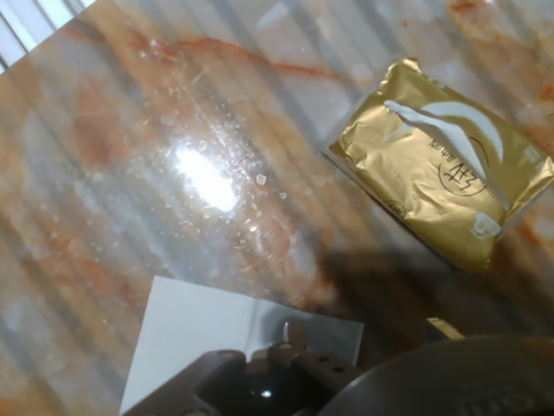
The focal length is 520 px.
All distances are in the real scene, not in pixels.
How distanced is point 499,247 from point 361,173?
134 millimetres

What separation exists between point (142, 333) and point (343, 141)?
0.20m

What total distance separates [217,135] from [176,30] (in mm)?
85

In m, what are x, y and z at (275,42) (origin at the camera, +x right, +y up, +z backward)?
(-0.001, 0.126, -0.397)

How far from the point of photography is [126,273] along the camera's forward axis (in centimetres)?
39.1

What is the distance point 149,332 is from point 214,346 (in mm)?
49

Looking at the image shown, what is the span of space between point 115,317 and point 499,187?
28.6 centimetres

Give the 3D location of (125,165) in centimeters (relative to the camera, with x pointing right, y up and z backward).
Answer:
(-11.4, 3.2, -39.2)

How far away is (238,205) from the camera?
15.53 inches

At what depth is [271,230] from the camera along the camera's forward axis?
395 mm

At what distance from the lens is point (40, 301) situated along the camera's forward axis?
388 millimetres

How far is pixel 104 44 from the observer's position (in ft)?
1.29

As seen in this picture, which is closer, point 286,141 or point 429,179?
point 429,179

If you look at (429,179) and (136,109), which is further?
(136,109)

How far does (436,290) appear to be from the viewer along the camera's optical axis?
40.0 centimetres

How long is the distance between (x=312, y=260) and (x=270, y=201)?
0.06 m

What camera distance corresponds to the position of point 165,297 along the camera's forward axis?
0.39 metres

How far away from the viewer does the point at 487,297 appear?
0.40m

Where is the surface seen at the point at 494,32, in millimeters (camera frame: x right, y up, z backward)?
(167, 134, -404)

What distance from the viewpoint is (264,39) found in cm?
39.7
